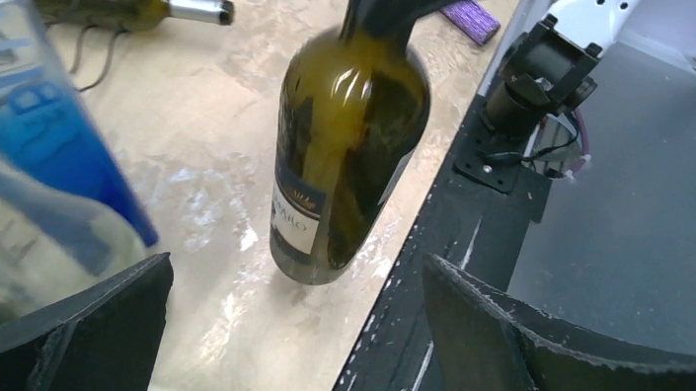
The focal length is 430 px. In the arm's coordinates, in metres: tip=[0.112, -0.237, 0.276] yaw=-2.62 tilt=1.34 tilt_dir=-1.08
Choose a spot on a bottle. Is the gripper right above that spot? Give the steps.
Bottle: pixel (353, 95)
Where the gripper would land: (276, 361)
Gap right in the image ≈ 0.023 m
Gap up in the image ≈ 0.071 m
Image right, in the arm's axes = (cos(yaw), sin(yaw)) = (cos(-2.62), sin(-2.62)) = (-0.867, -0.498)
Image up, in the arm's axes = (-sin(yaw), cos(yaw)) = (0.498, -0.867)
Move = gap right · image right + gap up · image up = 0.023 · (-0.867, -0.498) + 0.071 · (0.498, -0.867) = (0.015, -0.073) m
Target = tip + move = (0.112, -0.237) + (0.015, -0.073) = (0.127, -0.310) m
Distance to move = √(0.015² + (-0.073)²) = 0.075 m
Lined up (within 0.02 m)? 0.075 ≥ 0.02, so no
